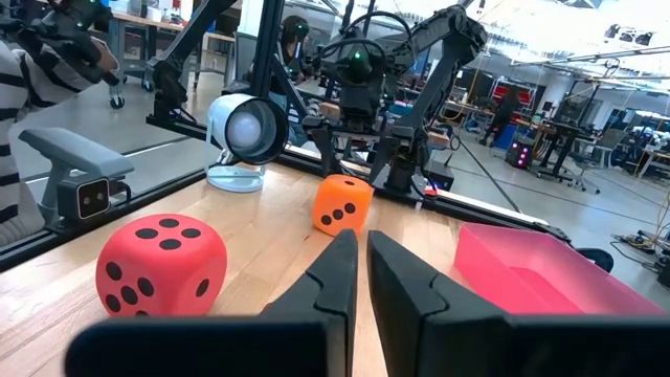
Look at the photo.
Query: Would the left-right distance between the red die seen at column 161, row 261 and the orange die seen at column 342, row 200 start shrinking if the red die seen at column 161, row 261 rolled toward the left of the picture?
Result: no
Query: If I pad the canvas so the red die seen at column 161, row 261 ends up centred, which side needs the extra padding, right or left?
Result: left
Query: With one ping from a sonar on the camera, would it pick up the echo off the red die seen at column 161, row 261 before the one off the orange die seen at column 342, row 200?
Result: yes
